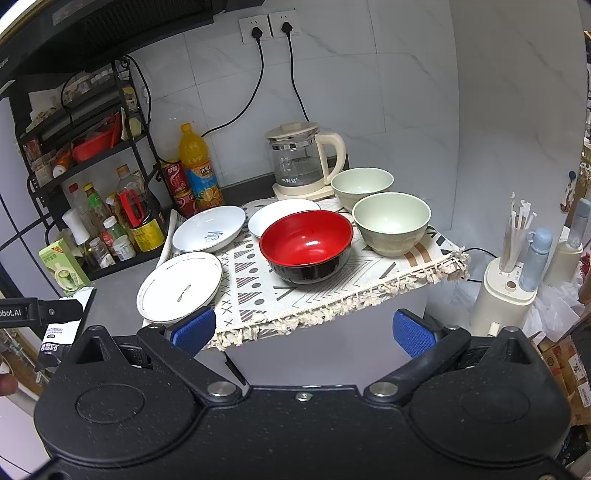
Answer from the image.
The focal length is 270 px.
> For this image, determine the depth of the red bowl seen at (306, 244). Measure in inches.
21.0in, roughly.
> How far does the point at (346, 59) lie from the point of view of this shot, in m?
It's roughly 0.711m from the lens.
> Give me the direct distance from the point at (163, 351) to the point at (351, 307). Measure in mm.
Somewhere around 420mm.
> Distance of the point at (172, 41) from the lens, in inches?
I'd estimate 21.5in.
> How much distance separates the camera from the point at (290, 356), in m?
Roughly 0.554m from the viewpoint.
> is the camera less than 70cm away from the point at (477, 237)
no
